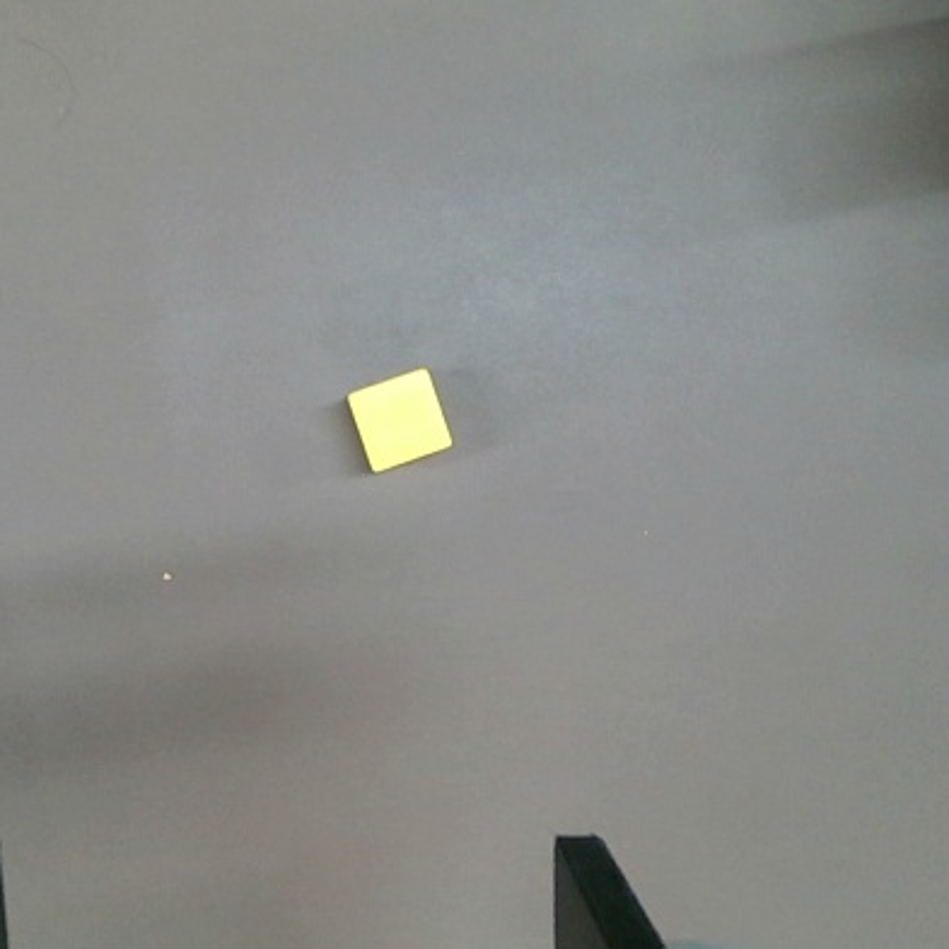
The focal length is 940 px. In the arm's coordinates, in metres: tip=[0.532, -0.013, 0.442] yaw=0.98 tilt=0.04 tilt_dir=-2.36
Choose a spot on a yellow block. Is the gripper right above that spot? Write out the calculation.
Yellow block: pixel (397, 414)
Where the gripper would land: (347, 534)
Error right in the image ≈ 0.031 m
Error up in the image ≈ 0.077 m
Image right, in the arm's axes = (cos(yaw), sin(yaw)) = (cos(0.98), sin(0.98)) = (0.557, 0.830)
Image up, in the arm's axes = (-sin(yaw), cos(yaw)) = (-0.830, 0.557)
Move = error right * image right + error up * image up = 0.031 * (0.557, 0.830) + 0.077 * (-0.830, 0.557) = (-0.047, 0.069) m
New position = tip + move = (0.532, -0.013) + (-0.047, 0.069) = (0.485, 0.056) m
Distance to move = sqrt((-0.047)^2 + 0.069^2) = 0.083 m
Lined up (within 0.02 m)? 0.083 >= 0.02, so no
